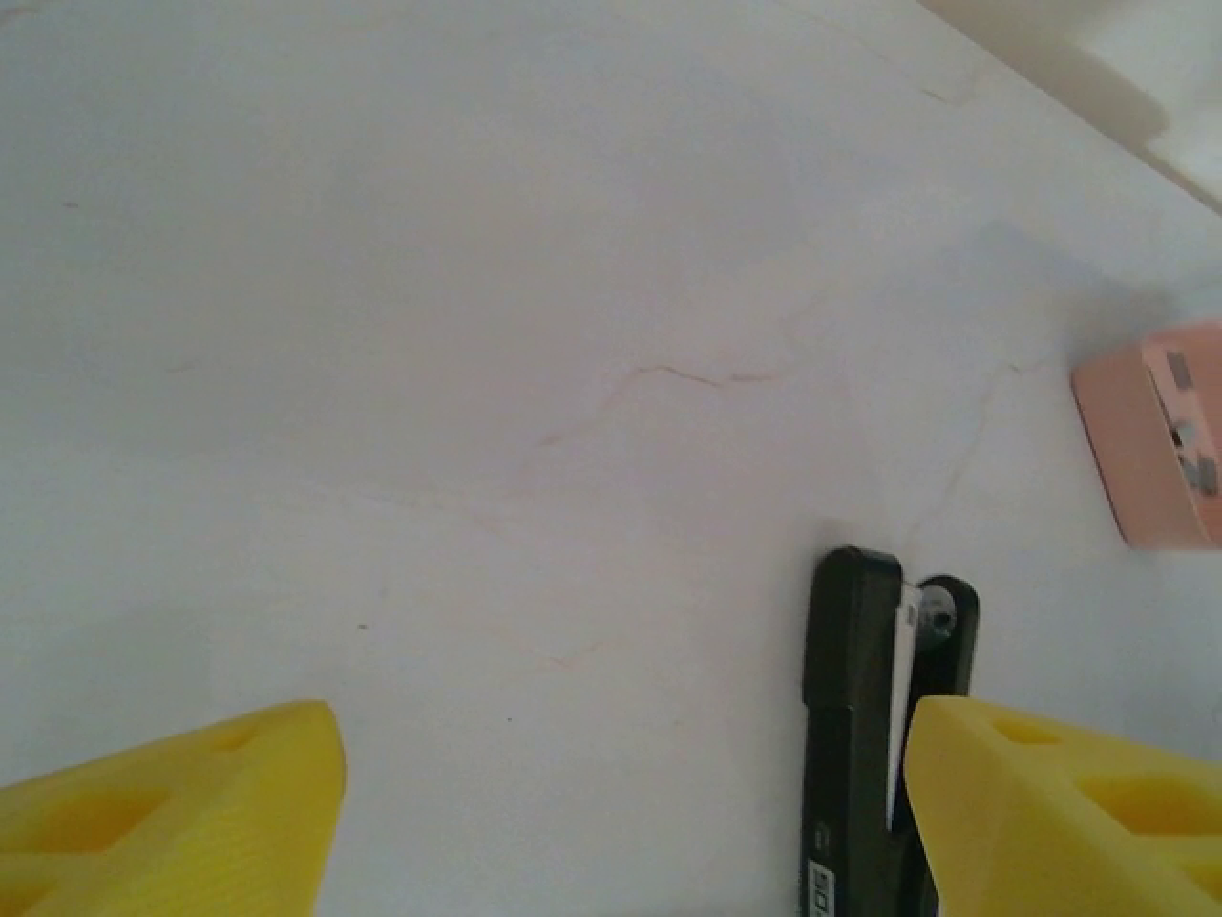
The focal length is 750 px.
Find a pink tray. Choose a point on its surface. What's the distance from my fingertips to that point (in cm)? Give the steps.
Where the fingertips would meet: pixel (624, 737), depth ≈ 9.4 cm
Pink tray: pixel (1127, 449), depth ≈ 43.0 cm
Ahead = object depth − fingertip depth = 43.0 − 9.4 = 33.6 cm
Right of the fingertips ≈ 29.7 cm
Down from the fingertips ≈ -3.9 cm
Distance = √(ahead² + right² + down²) = √(33.6² + 29.7² + (-3.9)²) = 45.0 cm
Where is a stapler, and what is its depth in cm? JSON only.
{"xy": [850, 734], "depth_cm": 27.0}
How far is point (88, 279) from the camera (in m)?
0.198
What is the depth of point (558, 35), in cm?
30.1
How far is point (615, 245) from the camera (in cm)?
29.3
